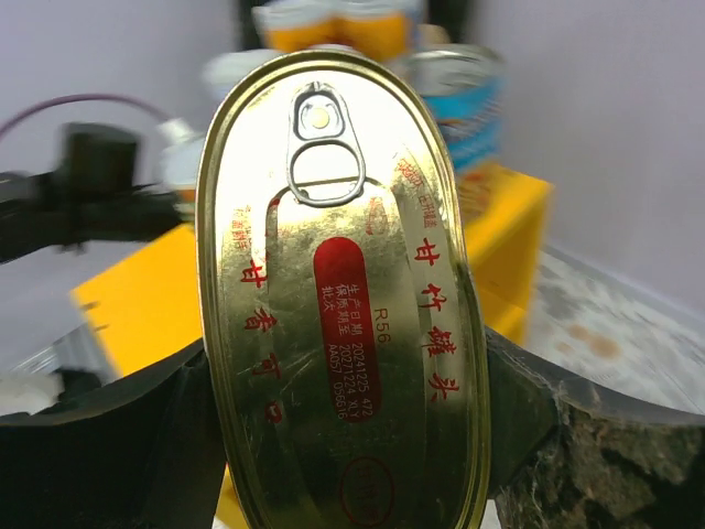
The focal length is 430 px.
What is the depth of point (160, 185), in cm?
48.1
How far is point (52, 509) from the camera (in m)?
0.06
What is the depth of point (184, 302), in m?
0.33
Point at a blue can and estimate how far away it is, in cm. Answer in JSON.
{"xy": [458, 79], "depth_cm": 27.8}
